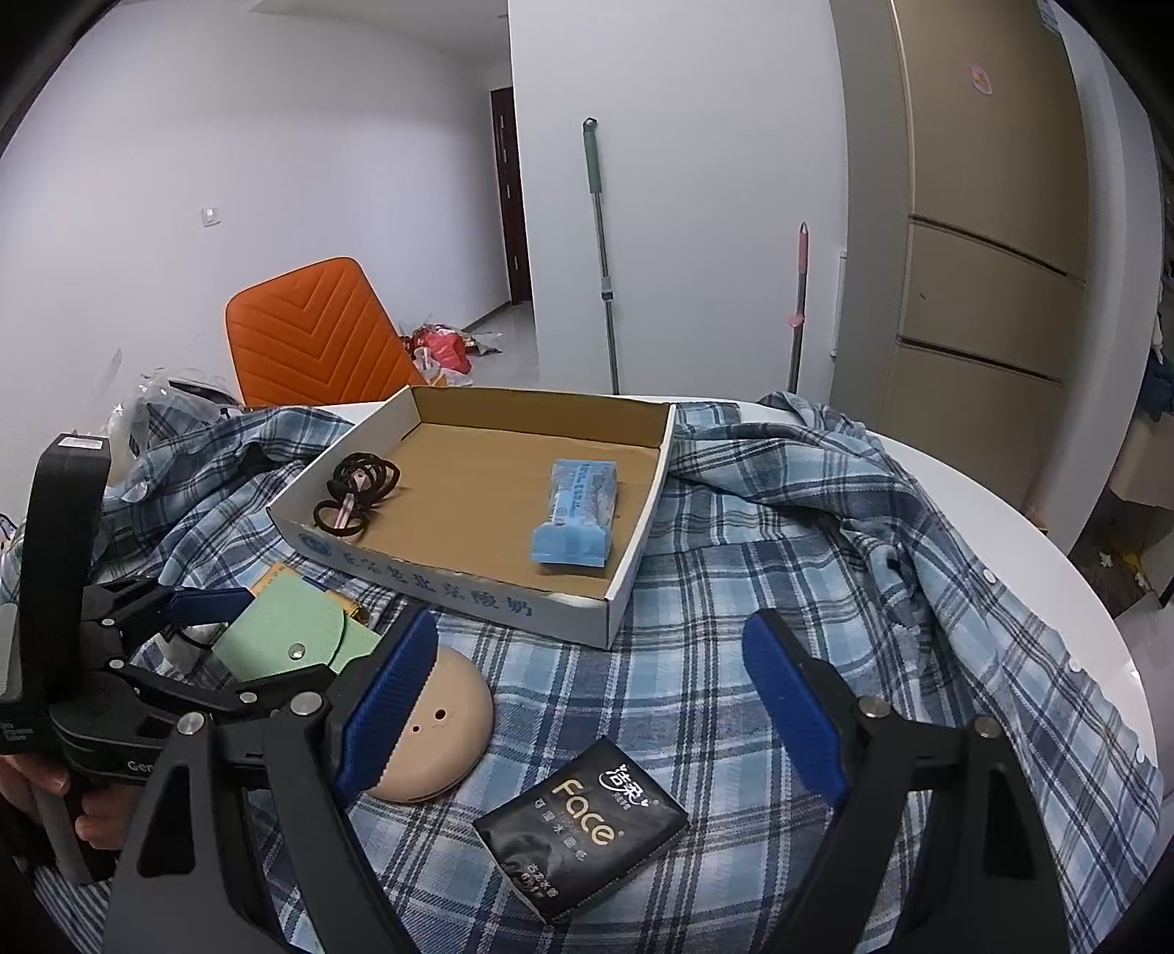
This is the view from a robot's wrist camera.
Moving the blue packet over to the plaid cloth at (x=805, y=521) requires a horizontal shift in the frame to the right.
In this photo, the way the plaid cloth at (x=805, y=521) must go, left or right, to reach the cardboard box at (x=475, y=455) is left.
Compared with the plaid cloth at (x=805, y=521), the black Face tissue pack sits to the left in the photo.
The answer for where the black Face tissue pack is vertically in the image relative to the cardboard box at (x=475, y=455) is down.
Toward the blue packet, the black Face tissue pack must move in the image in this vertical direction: up.
